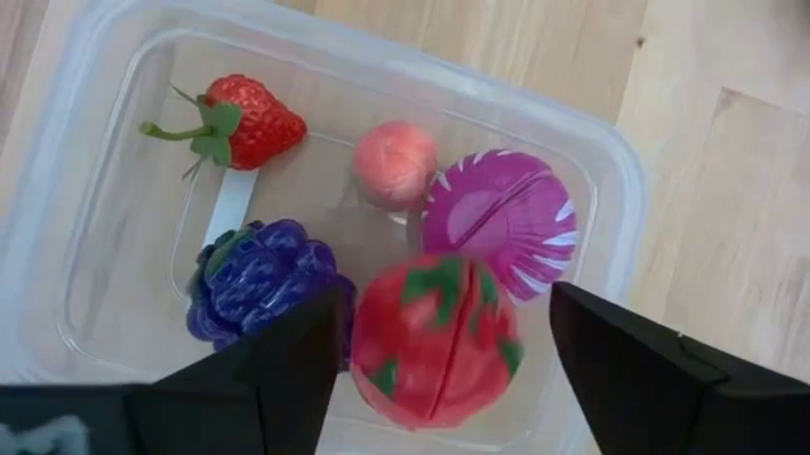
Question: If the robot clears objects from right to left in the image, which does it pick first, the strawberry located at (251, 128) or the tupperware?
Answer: The strawberry

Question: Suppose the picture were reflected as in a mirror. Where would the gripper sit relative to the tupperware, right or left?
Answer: Left

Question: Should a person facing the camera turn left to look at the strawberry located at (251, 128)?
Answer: No

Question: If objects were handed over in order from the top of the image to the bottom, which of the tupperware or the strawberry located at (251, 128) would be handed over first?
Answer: The strawberry

